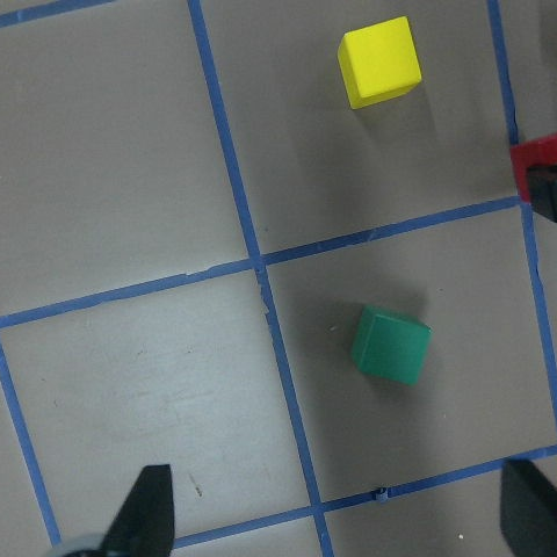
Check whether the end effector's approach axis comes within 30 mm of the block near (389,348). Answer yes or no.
no

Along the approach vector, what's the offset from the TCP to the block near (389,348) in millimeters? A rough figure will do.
about 275 mm

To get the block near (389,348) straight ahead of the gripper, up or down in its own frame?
down

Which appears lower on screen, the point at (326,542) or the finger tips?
the point at (326,542)

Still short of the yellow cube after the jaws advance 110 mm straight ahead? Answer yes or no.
yes

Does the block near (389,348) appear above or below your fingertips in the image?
above

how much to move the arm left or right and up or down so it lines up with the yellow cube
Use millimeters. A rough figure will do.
right 52 mm and up 192 mm

